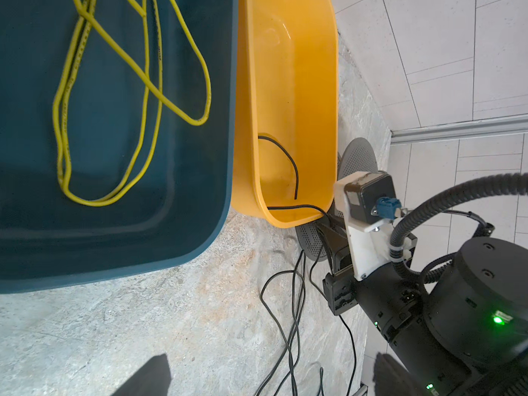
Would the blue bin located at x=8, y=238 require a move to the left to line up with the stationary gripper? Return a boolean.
False
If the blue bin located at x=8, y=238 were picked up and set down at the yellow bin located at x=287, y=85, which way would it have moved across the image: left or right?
right
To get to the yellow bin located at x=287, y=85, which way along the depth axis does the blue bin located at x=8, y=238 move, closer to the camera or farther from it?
farther
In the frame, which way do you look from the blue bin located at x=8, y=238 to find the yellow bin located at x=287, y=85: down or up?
up
